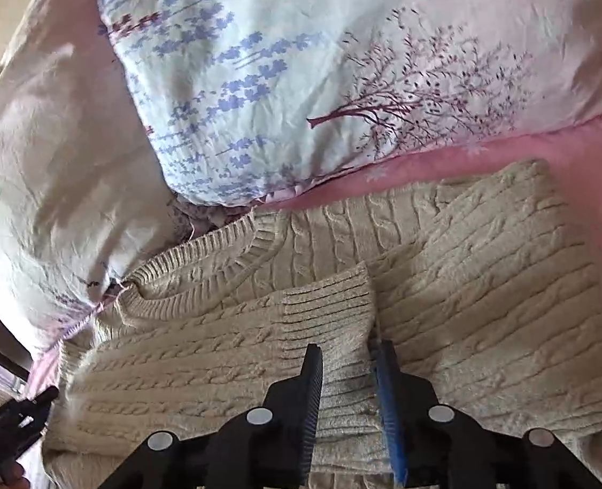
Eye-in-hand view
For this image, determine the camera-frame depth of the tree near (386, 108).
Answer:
185 mm
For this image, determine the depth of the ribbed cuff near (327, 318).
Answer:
159 mm
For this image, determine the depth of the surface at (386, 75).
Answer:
171 mm
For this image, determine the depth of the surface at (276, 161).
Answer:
227 mm
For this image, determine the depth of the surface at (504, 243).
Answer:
124 mm
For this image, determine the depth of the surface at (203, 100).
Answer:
207 mm
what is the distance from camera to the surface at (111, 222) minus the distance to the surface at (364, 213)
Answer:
72 mm
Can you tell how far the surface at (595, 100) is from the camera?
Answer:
145 mm
